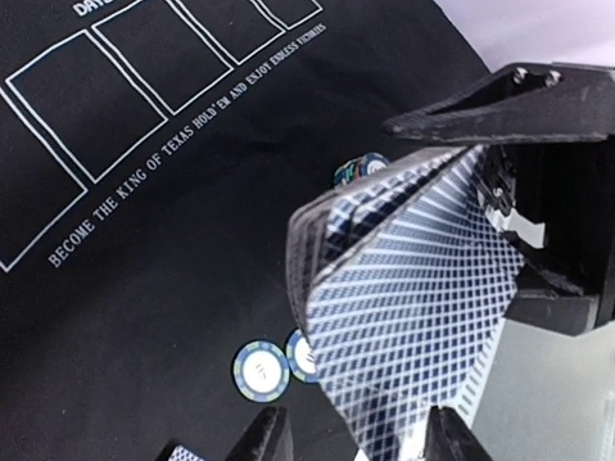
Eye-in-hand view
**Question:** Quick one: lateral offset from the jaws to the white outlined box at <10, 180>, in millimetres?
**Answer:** Left by 200 millimetres

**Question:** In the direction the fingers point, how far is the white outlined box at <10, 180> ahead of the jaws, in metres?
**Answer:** 0.121 metres

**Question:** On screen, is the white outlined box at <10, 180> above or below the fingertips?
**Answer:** Above

